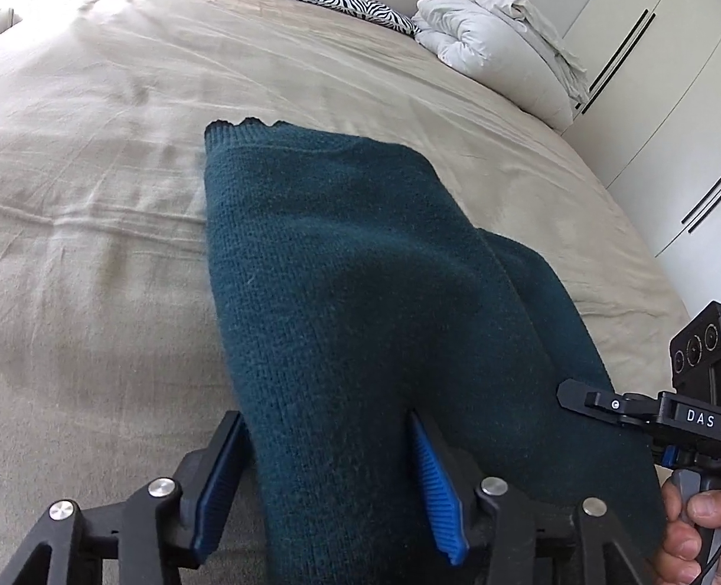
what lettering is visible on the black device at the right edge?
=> It has the letters DAS in white.
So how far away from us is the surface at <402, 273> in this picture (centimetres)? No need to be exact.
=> 14
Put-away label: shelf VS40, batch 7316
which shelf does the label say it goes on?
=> shelf VS40
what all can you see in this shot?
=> A dark teal knit garment on a bed, white bedding, pale cupboards, gripper jaws and a hand holding a black device.
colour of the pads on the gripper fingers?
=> blue
